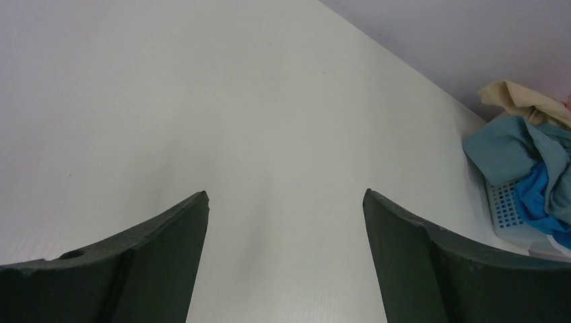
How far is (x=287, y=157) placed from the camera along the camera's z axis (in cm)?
39.2

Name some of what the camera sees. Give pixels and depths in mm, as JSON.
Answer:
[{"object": "white basket", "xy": [505, 210], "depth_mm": 618}]

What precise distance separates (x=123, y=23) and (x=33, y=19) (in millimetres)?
79

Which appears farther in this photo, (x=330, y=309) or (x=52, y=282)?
(x=330, y=309)

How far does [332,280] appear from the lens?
36.5 cm

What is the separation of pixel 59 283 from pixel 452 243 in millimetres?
94

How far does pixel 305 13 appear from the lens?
20.81 inches

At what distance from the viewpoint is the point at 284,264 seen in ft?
1.11

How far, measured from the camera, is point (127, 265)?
0.07 m

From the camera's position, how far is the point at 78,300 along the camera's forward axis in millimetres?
57

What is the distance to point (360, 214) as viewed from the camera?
0.43 m

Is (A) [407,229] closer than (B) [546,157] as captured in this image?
Yes

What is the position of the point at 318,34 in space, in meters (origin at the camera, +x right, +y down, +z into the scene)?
(0.050, -0.233, 0.527)

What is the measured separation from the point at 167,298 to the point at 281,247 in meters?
0.25

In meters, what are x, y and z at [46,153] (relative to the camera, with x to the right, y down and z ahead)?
(-0.212, -0.009, 0.251)

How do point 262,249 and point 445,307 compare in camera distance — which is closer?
point 445,307

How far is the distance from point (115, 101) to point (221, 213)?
0.16m

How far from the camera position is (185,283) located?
114mm
